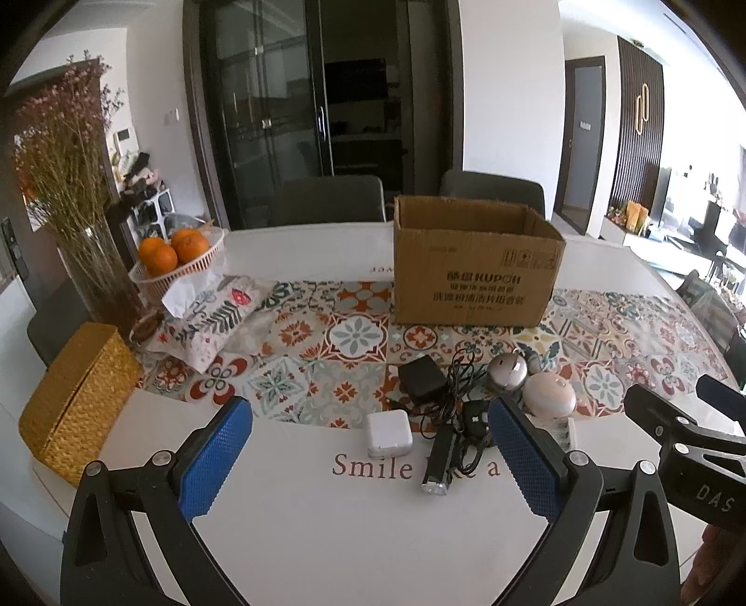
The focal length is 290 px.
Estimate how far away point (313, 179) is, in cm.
77.6
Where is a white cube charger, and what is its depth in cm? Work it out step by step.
Pixel: (387, 430)
Edge pixels: (366, 436), (411, 431)
Size in pixels = √((411 − 366)² + (436 − 431)²) = 45 px
Actual size ≈ 4.4 cm
Distance from the camera = focal length × actual size / size in pixels = 290 × 4.4 / 45 = 28.4 cm
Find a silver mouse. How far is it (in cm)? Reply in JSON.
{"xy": [506, 369], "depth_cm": 31.0}
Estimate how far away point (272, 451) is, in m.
0.278
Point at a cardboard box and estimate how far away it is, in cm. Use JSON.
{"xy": [470, 261], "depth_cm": 33.3}
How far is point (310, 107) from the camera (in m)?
1.262
